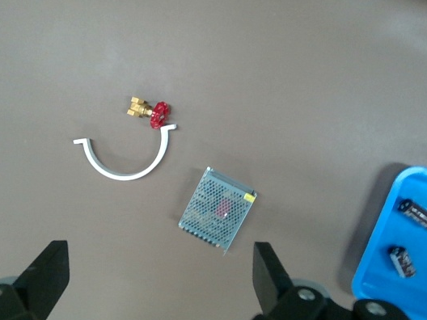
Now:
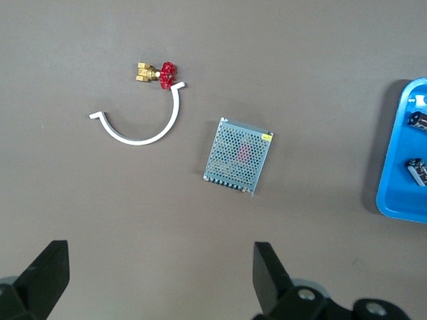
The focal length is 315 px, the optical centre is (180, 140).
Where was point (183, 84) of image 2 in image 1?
[174, 126]
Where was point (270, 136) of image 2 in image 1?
[253, 197]
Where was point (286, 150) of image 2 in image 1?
[268, 213]
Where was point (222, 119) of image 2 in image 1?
[208, 168]
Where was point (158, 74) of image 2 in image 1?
[149, 113]
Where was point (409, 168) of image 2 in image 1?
[391, 256]
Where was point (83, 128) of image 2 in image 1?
[65, 152]
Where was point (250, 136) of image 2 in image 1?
[233, 192]
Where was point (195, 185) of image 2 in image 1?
[168, 231]
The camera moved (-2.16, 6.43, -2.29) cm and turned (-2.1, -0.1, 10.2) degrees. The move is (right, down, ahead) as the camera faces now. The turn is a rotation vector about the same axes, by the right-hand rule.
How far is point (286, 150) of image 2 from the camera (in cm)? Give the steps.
Same point in image 1: (268, 213)
Lens distortion: small
Corrected for the turn = (268, 213) rotated by (2.1, 0.1, -10.2) degrees = (278, 184)
Parallax in y = 184 - 150 = 34 px
Pixels from centre = 184 - 140 = 44 px
Depth = (focal length · move down - pixels from centre · move ahead) / parallax = (315 · 6.43 - 44 · (-2.29)) / 34 = (2025.45 - (-100.76)) / 34 = 2126.21 / 34 = 62.5 cm
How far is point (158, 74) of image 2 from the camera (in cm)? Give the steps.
Same point in image 1: (149, 113)
Lens distortion: small
Corrected for the turn = (149, 113) rotated by (2.1, 0.1, -10.2) degrees = (144, 107)
Parallax in y = 107 - 74 = 33 px
Pixels from centre = 107 - 140 = -33 px
Depth = (focal length · move down - pixels from centre · move ahead) / parallax = (315 · 6.43 - (-33) · (-2.29)) / 33 = (2025.45 - 75.57) / 33 = 1949.88 / 33 = 59.1 cm
